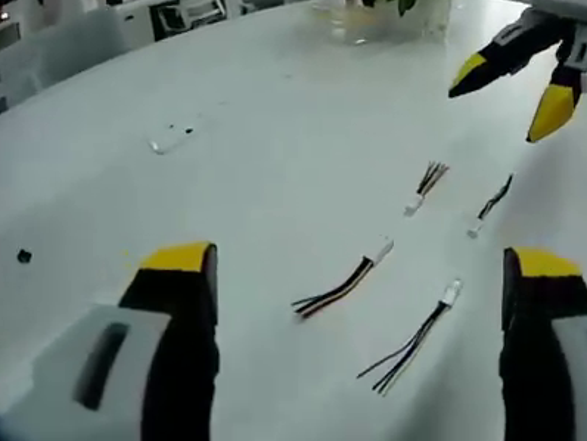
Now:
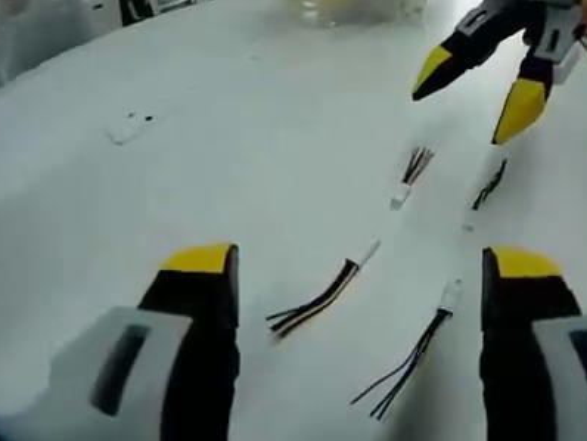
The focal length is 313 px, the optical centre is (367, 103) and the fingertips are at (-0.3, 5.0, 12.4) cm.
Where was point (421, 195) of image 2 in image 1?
[432, 204]
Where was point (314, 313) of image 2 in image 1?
[334, 300]
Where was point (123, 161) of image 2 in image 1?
[157, 170]
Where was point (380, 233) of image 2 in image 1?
[393, 236]
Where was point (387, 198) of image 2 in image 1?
[401, 206]
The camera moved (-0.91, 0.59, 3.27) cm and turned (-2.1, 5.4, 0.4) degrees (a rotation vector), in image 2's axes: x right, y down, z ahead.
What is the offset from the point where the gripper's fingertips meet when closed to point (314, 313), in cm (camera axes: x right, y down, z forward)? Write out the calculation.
In image 1: (334, 300)
Lens distortion: too large to triangulate
Estimated depth ~ 14.7 cm
Right of the camera ~ -3.0 cm
Down from the camera ~ 11.9 cm
From the fingertips = (right, down, depth) - fingertips = (-3.0, 11.9, 14.7) - (-0.3, 5.0, 12.4) = (-2.7, 6.9, 2.3) cm
Is that point where the fingertips would close? no
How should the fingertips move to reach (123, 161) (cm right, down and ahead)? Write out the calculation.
In image 1: (157, 170)
Lens distortion: too large to triangulate
Estimated depth ~ 23.5 cm
Right of the camera ~ -24.2 cm
Down from the camera ~ 5.7 cm
From the fingertips = (right, down, depth) - fingertips = (-24.2, 5.7, 23.5) - (-0.3, 5.0, 12.4) = (-23.9, 0.7, 11.1) cm
Is that point where the fingertips would close? no
